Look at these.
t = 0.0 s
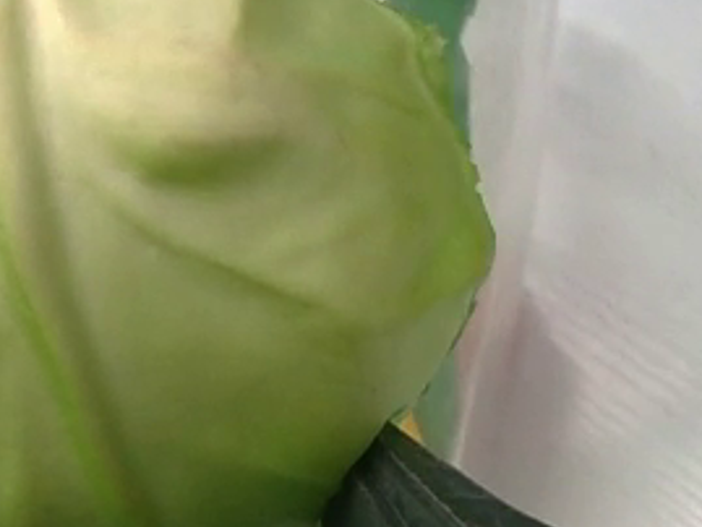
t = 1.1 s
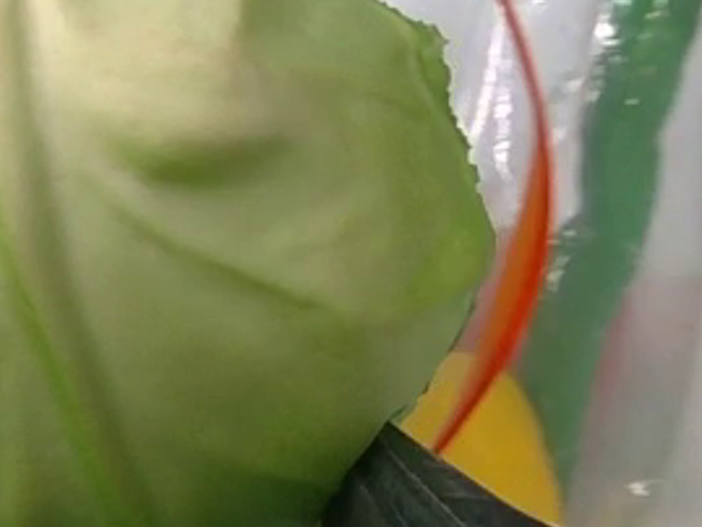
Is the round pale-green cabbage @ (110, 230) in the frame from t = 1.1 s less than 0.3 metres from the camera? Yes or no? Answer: yes
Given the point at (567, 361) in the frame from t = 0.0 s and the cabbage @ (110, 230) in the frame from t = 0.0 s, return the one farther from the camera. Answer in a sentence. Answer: The point at (567, 361) in the frame from t = 0.0 s lies farther out.
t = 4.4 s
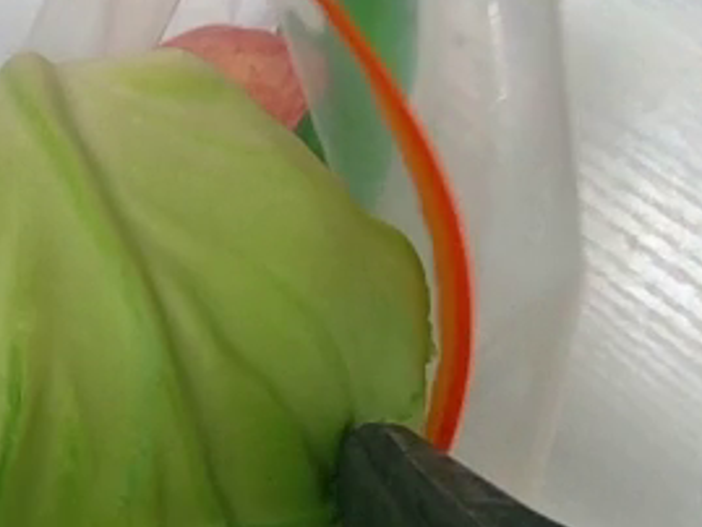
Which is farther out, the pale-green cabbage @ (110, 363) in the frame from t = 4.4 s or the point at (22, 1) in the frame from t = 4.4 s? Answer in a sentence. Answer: It would be the point at (22, 1) in the frame from t = 4.4 s.
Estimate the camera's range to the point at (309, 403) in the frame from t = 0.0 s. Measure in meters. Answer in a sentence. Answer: Its depth is about 0.115 metres.
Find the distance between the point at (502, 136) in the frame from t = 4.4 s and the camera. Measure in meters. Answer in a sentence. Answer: I'd say 0.325 metres.
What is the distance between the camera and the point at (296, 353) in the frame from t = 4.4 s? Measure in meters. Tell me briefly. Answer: Roughly 0.135 metres.
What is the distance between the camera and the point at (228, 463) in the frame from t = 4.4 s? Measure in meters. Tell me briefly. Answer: Roughly 0.130 metres.
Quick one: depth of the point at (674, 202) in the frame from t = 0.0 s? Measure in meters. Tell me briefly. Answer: Looks like 0.383 metres.
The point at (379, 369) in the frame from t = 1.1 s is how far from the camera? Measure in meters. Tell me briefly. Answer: 0.118 metres, roughly.
